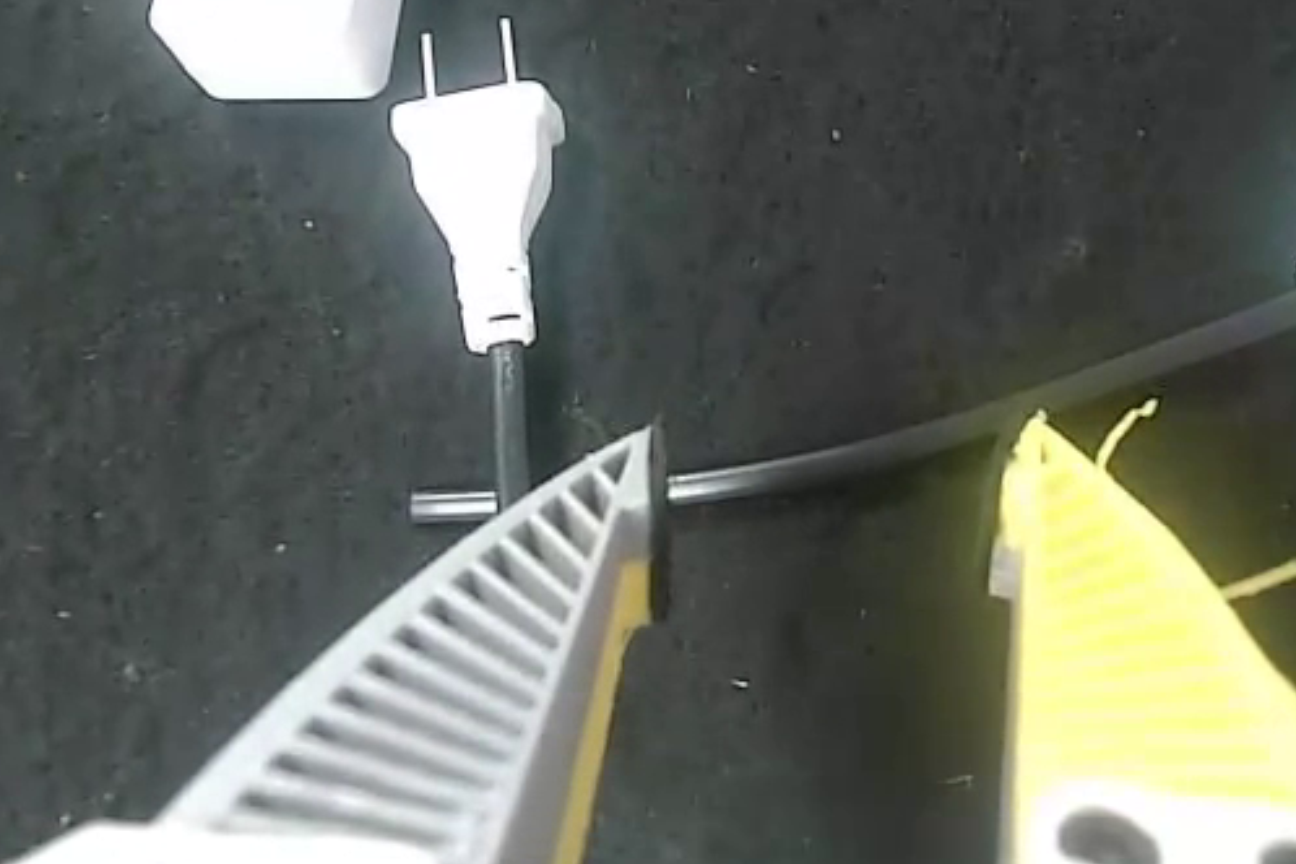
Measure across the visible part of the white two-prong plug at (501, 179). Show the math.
True size ≈ 1.9 cm
Edge pixels: (427, 206), (549, 163)
Size in pixels = √((549 − 427)² + (206 − 163)²) = 129 px
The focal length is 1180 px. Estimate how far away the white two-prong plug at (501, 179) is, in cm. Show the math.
Distance from the camera = focal length × true size / size in pixels = 1180 × 1.9 / 129 = 17.4 cm
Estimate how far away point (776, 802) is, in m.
0.16
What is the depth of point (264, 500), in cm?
17.7
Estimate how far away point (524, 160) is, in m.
0.18
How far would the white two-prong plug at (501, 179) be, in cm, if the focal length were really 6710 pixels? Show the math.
Distance from the camera = focal length × true size / size in pixels = 6710 × 1.9 / 129 = 98.8 cm
